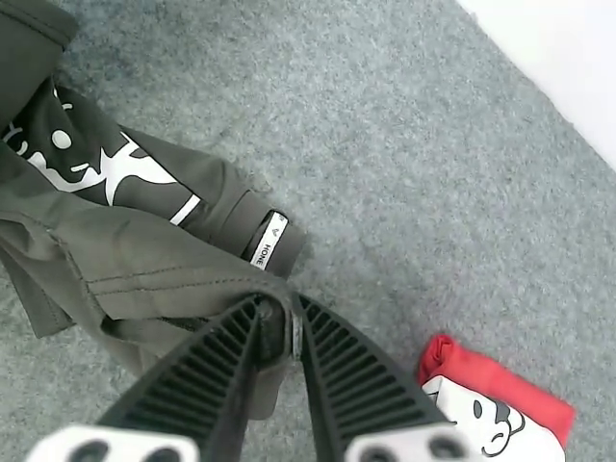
1. How far is pixel (547, 40) from where the picture was taken?
38.6 cm
2. Report the depth value at pixel (529, 353).
36.6 cm
3. Which one is deeper in the image, pixel (333, 36) or pixel (560, 160)?
Pixel (560, 160)
4. Please give distance of pixel (560, 160) from pixel (547, 40).
10.9 cm
5. Find the distance between pixel (95, 257) and the camera.
17.2 cm
6. Pixel (490, 320) is how far from the camera?
35.6 cm
7. Where along the depth axis is pixel (320, 336), counting from the camera?
11.6 cm
